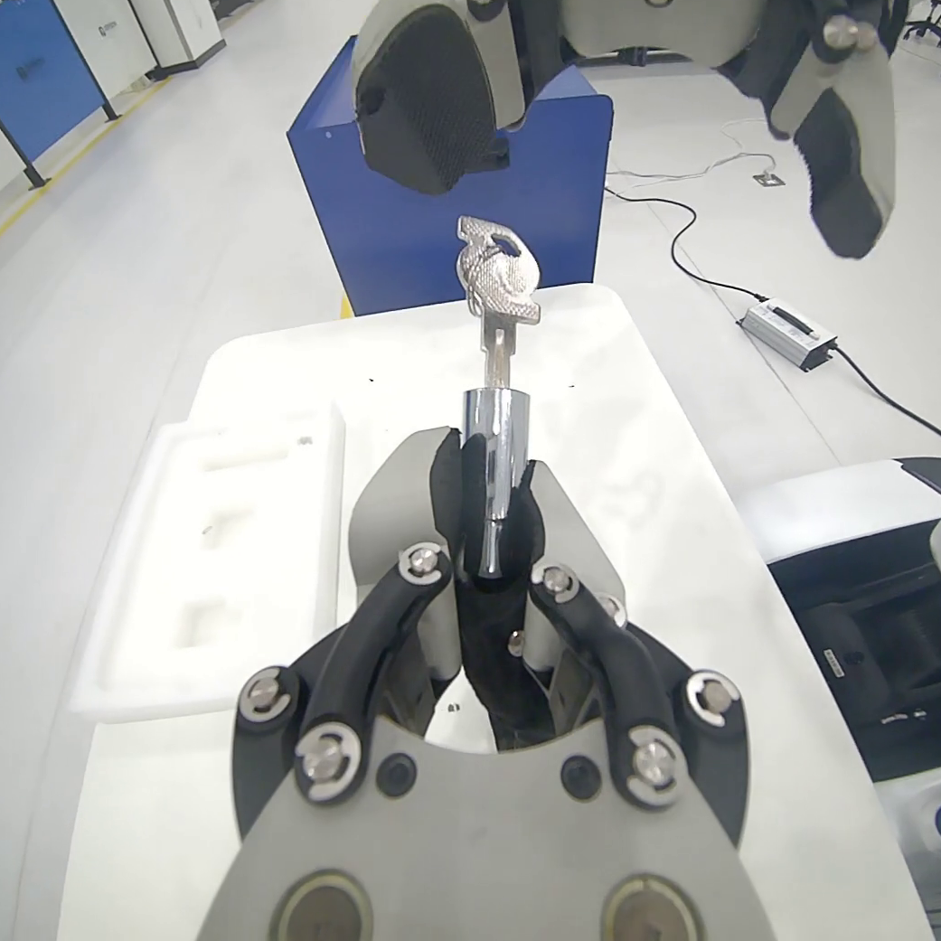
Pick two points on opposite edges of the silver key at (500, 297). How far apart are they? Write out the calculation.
Physical span ≈ 2.0 cm
Edges: (468, 306), (534, 289)
Span in pixels = sqrt((534 - 468)^2 + (306 - 289)^2) = 68 px
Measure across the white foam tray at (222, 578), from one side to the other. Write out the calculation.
Physical span ≈ 21.6 cm
Edges: (113, 560), (337, 570)
Span in pixels = sqrt((337 - 113)^2 + (570 - 560)^2) = 224 px
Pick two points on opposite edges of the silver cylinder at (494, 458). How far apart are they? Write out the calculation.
Physical span ≈ 5.0 cm
Edges: (489, 578), (497, 388)
Span in pixels = sqrt((497 - 489)^2 + (578 - 388)^2) = 190 px
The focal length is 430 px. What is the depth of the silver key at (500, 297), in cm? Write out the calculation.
Depth = focal length * physical span / span in pixels = 430 * 2.0 / 68 = 12.6 cm
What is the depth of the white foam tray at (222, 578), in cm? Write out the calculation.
Depth = focal length * physical span / span in pixels = 430 * 21.6 / 224 = 41.5 cm
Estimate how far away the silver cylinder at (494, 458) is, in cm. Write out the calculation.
Depth = focal length * physical span / span in pixels = 430 * 5.0 / 190 = 11.3 cm
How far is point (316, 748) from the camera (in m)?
0.060
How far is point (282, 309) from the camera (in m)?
1.673
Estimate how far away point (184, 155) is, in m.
2.775
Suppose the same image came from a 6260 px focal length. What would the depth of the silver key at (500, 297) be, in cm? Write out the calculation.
Depth = focal length * physical span / span in pixels = 6260 * 2.0 / 68 = 184.1 cm
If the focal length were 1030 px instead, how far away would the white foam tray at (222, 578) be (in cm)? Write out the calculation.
Depth = focal length * physical span / span in pixels = 1030 * 21.6 / 224 = 99.3 cm
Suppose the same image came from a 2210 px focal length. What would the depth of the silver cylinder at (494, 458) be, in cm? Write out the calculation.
Depth = focal length * physical span / span in pixels = 2210 * 5.0 / 190 = 58.2 cm
